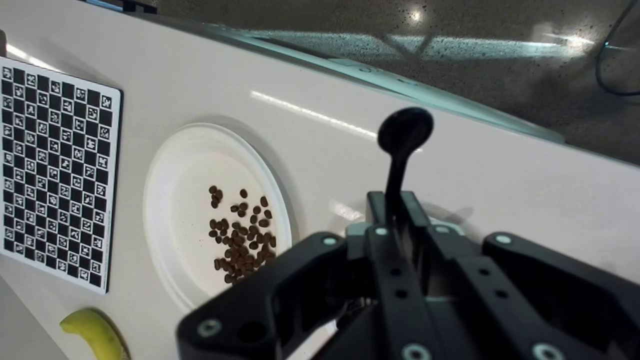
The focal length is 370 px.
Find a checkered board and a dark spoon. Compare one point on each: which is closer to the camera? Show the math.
Checkered board: pixel (60, 174), depth ≈ 52.0 cm
Dark spoon: pixel (405, 128), depth ≈ 14.1 cm
Depths: 14.1 < 52.0
Closer: dark spoon
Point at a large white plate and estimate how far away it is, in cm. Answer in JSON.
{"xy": [185, 210], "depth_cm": 41.5}
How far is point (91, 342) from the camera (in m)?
0.513
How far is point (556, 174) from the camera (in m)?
0.224
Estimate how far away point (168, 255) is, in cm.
43.2
